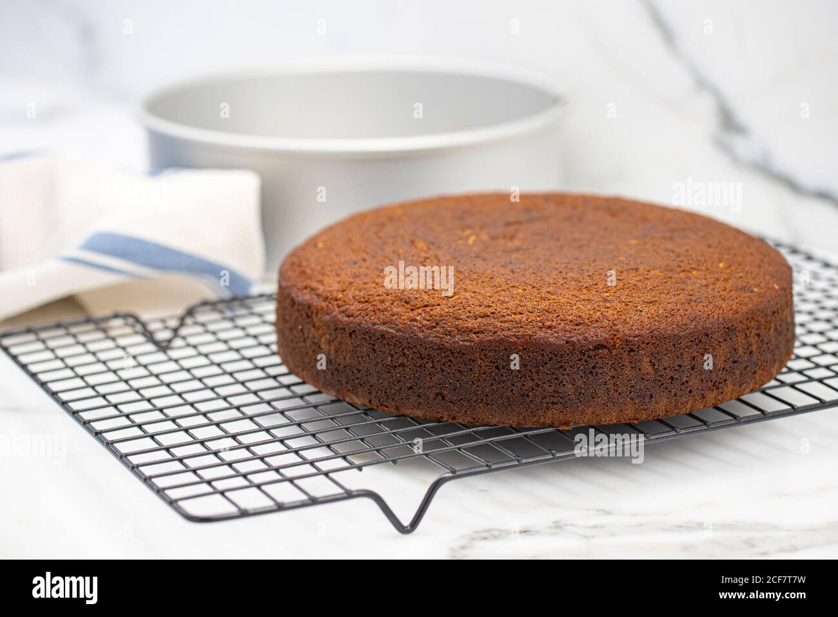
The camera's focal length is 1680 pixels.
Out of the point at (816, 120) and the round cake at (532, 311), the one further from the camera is the point at (816, 120).
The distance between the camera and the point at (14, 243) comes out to 92 cm.
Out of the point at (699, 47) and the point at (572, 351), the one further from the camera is the point at (699, 47).
